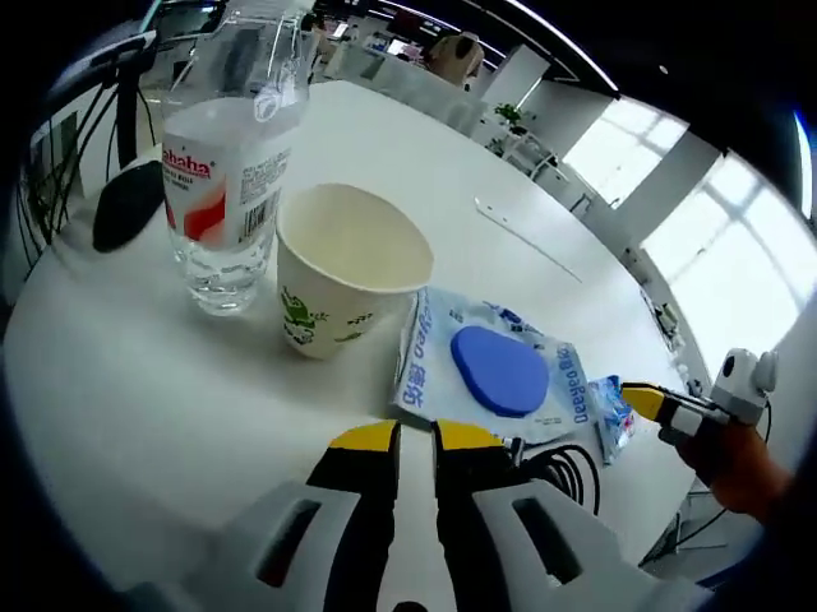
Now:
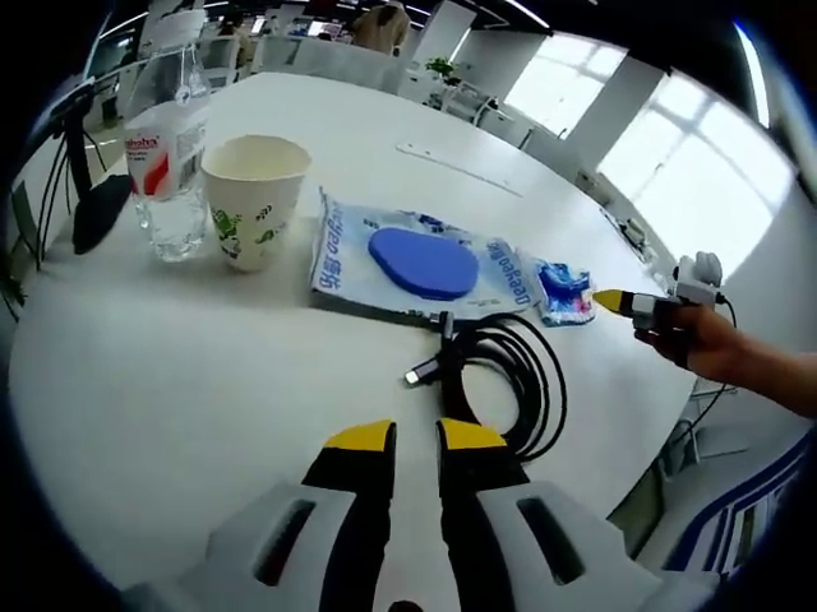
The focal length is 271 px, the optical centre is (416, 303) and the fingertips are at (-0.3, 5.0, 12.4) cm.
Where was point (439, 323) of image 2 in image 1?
[511, 449]
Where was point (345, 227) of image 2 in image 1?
[432, 321]
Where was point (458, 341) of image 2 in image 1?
[522, 467]
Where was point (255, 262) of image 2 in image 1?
[325, 352]
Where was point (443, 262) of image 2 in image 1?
[519, 372]
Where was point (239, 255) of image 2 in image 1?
[307, 344]
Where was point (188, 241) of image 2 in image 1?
[238, 294]
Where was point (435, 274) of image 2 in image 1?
[511, 388]
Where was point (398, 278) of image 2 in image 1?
[477, 390]
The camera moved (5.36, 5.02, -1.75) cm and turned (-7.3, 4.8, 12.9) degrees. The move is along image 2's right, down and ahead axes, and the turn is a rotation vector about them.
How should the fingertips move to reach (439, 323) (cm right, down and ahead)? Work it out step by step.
Match in image 1: (511, 449)
Lens distortion: too large to triangulate
Depth ≈ 20.3 cm
Right of the camera = (x - centre x) * depth / focal length = (439 - 416) * 20.3 / 271 = 1.7 cm
Down from the camera = (y - centre y) * depth / focal length = (323 - 303) * 20.3 / 271 = 1.5 cm
From the fingertips = (right, down, depth) - fingertips = (1.7, 1.5, 20.3) - (-0.3, 5.0, 12.4) = (2.0, -3.5, 7.9) cm
Between the fingers? no
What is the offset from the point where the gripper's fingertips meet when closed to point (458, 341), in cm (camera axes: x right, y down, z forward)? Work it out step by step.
Match in image 1: (522, 467)
Lens distortion: too large to triangulate
Depth ≈ 19.4 cm
Right of the camera = (x - centre x) * depth / focal length = (458 - 416) * 19.4 / 271 = 3.0 cm
Down from the camera = (y - centre y) * depth / focal length = (341 - 303) * 19.4 / 271 = 2.7 cm
From the fingertips = (right, down, depth) - fingertips = (3.0, 2.7, 19.4) - (-0.3, 5.0, 12.4) = (3.3, -2.3, 7.0) cm
Between the fingers? no
